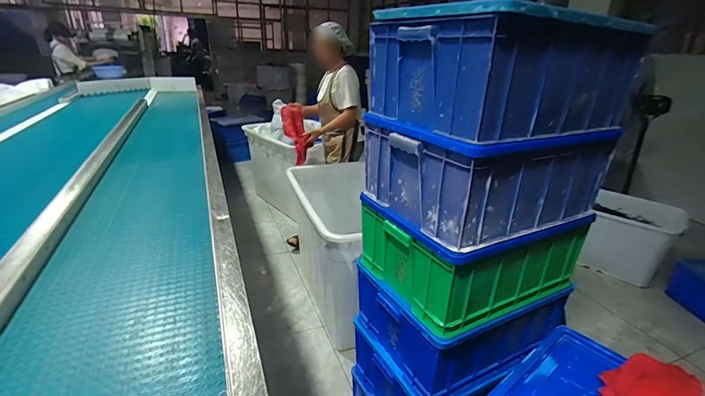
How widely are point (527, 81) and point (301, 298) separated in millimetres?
1779

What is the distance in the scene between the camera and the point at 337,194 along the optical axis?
98.83 inches

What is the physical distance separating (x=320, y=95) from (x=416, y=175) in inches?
67.10

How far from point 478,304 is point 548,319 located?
423mm

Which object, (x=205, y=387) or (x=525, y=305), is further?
(x=525, y=305)

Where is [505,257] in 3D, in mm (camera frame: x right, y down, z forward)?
(374, 146, 896)

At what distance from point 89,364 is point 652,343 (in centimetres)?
249.4

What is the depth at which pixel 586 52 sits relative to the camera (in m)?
0.743

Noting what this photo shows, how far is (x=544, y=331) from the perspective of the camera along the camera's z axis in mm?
1169

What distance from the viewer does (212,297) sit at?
0.792 meters

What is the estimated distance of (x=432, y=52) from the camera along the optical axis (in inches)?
29.26

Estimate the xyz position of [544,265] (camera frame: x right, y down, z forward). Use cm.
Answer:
(53.6, 18.9, 102.5)

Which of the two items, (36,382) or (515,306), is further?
(515,306)

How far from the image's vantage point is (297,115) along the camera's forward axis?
245.4 centimetres

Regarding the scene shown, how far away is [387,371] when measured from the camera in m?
1.126

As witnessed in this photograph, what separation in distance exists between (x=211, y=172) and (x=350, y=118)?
1140 millimetres

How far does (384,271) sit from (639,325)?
73.13 inches

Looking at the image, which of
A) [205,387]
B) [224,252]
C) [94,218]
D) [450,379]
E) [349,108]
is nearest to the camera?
[205,387]

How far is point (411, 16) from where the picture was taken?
0.774 m

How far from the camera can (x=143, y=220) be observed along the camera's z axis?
111.4 cm

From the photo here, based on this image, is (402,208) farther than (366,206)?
No

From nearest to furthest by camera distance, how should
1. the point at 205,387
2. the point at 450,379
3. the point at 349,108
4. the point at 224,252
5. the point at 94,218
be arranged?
1. the point at 205,387
2. the point at 224,252
3. the point at 450,379
4. the point at 94,218
5. the point at 349,108

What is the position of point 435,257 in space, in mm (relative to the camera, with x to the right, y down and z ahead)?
(192, 137, 848)
